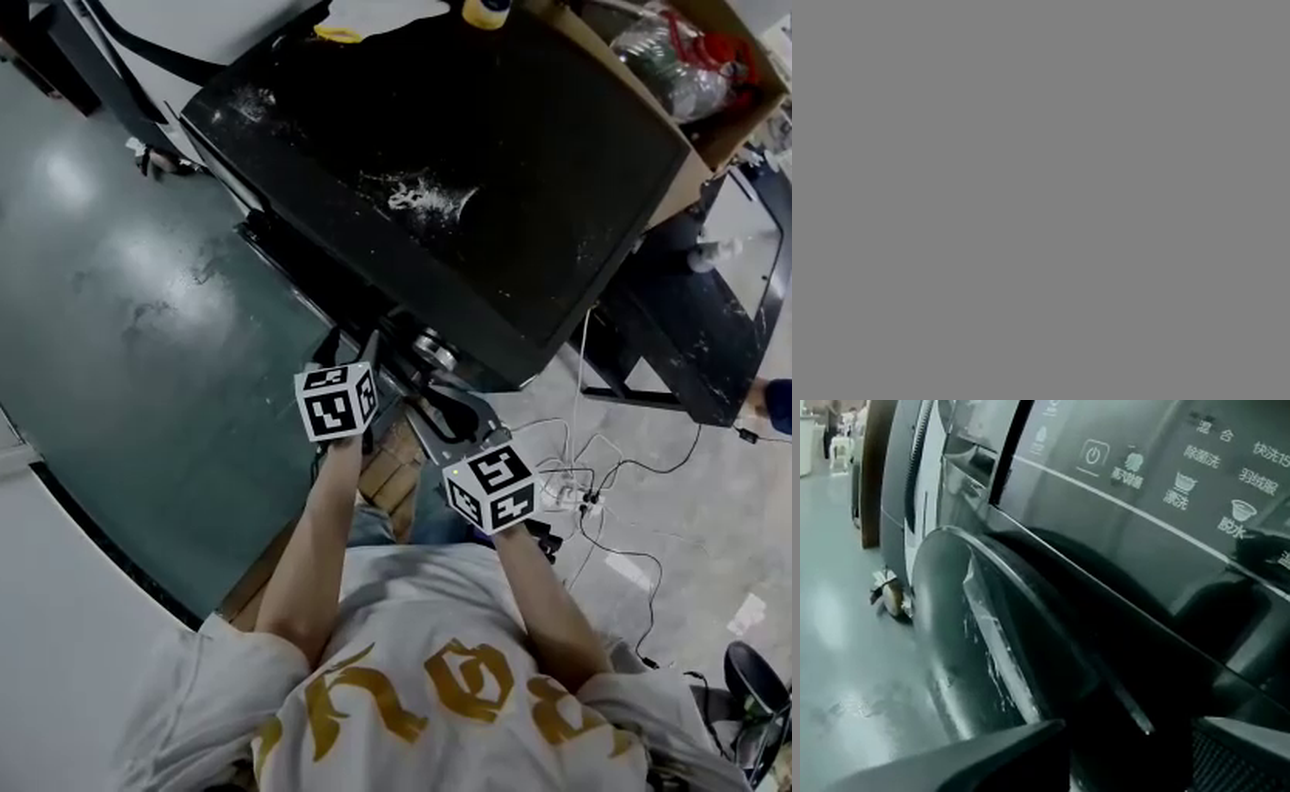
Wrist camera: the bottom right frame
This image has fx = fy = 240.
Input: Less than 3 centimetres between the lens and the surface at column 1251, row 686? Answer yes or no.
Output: No.
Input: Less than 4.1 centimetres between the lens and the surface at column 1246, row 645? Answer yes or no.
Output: No.
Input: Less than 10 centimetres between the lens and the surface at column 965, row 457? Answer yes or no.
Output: No.
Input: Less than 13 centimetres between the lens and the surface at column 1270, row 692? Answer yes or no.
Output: Yes.
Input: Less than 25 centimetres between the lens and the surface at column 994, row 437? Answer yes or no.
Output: Yes.
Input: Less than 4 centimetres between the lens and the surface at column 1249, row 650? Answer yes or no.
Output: No.
